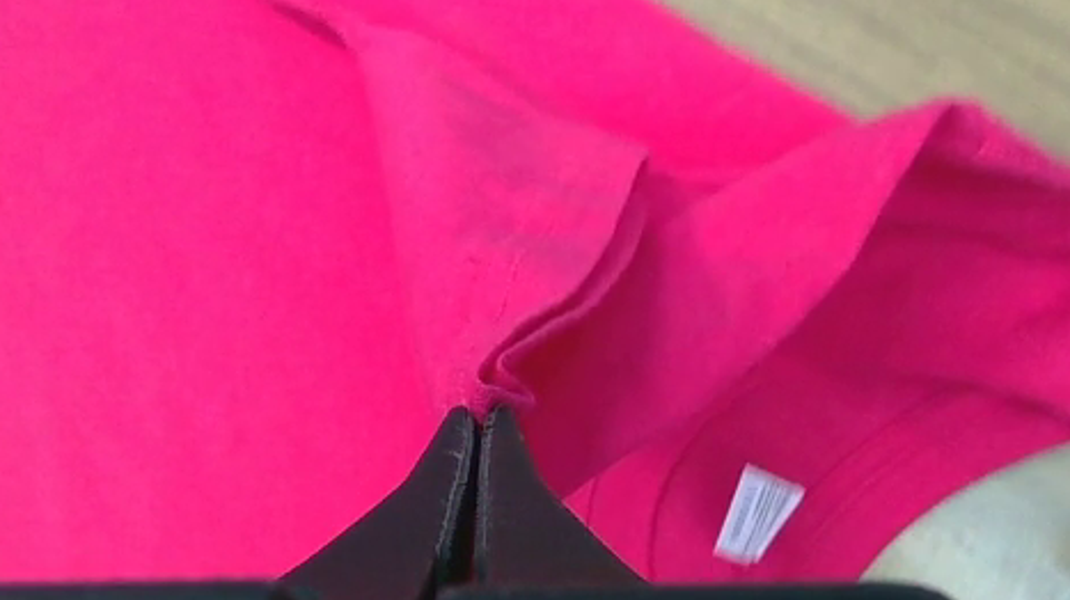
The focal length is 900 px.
Question: In photo terms, if a rope tied to the magenta cloth at (218,152) is pulled leftwards, does the magenta cloth at (218,152) move away from the centre or toward the centre?
(A) away from the centre
(B) toward the centre
Answer: A

Question: Which way should the camera pan to push the magenta cloth at (218,152) further from the centre of the view, right or left?
(A) right
(B) left
Answer: A

